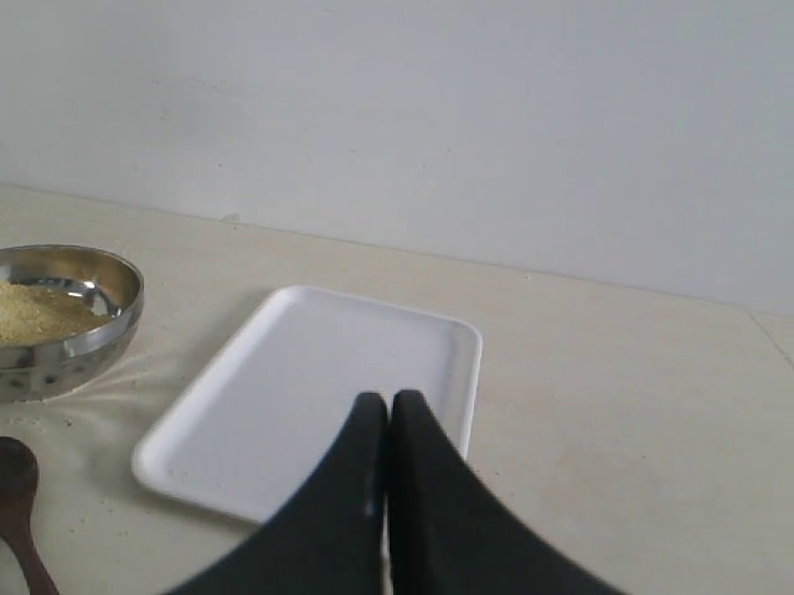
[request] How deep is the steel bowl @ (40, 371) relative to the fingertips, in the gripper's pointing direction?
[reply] Something like 22.7 cm.
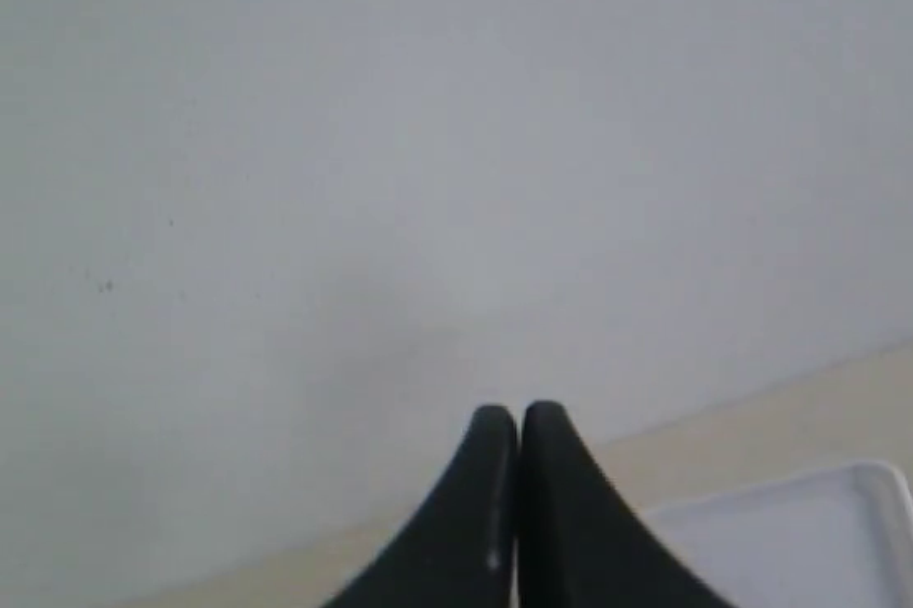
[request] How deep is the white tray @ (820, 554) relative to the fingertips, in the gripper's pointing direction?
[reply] Something like 28.3 cm.
